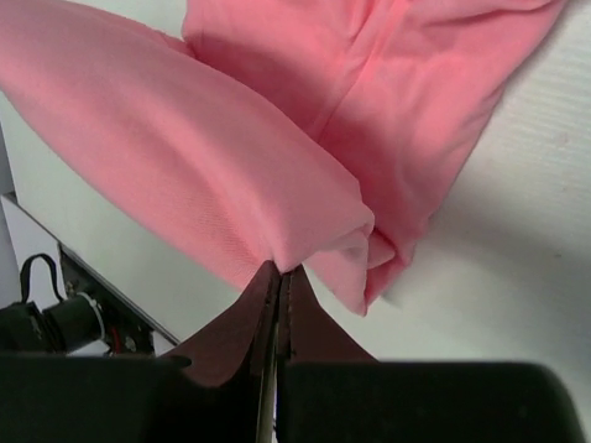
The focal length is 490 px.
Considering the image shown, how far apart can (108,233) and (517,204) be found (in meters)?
0.451

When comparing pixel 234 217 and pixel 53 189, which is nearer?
pixel 234 217

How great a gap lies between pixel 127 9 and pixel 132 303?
325 mm

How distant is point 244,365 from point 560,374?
0.218m

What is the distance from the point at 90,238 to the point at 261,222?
1.659ft

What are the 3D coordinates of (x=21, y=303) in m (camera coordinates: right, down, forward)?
(-0.311, 0.093, 0.553)

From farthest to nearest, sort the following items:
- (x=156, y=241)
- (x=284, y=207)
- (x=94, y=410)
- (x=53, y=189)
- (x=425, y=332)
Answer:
(x=53, y=189)
(x=156, y=241)
(x=425, y=332)
(x=284, y=207)
(x=94, y=410)

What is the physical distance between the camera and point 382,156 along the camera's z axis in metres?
0.250

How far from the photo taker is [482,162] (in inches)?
8.91

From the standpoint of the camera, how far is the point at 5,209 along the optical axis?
0.776m

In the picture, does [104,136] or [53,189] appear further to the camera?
[53,189]

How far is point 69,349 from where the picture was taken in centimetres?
56.9

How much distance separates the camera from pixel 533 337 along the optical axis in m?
0.236

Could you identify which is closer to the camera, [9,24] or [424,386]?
[424,386]

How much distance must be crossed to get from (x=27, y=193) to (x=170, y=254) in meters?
0.365

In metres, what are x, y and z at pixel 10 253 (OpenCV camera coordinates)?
(-0.477, 0.053, 0.814)

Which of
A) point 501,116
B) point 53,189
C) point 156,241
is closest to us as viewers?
point 501,116

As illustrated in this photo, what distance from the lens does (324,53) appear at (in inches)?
10.03

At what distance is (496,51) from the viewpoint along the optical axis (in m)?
0.200

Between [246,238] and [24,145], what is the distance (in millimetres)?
615

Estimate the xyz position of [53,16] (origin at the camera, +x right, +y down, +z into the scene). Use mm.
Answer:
(-88, -75, 176)

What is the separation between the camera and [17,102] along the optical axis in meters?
0.170

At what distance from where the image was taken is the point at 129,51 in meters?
0.174
